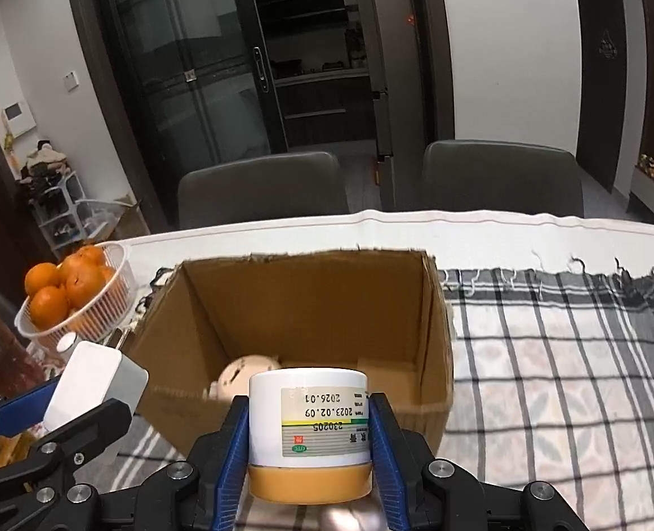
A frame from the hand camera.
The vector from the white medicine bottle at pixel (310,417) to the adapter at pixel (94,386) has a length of 11.1 cm.
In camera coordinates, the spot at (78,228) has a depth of 149.3 cm.
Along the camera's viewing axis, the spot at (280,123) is 144.0 cm out.
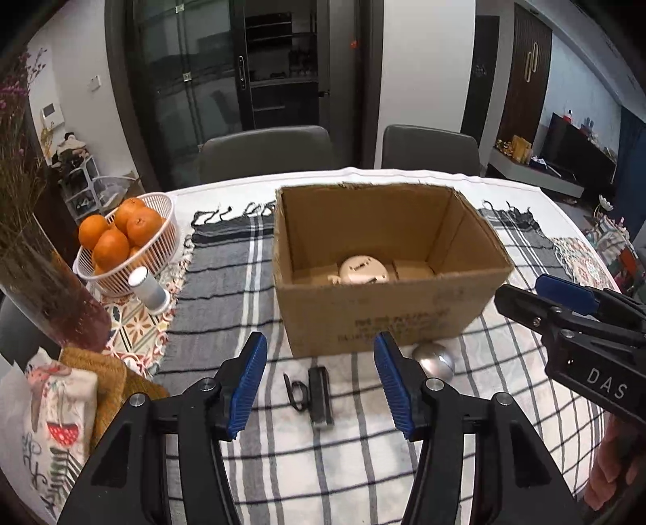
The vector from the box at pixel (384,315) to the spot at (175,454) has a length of 29.5 cm.
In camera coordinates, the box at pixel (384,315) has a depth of 22.1 cm.
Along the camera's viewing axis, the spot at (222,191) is 56.6 cm out.
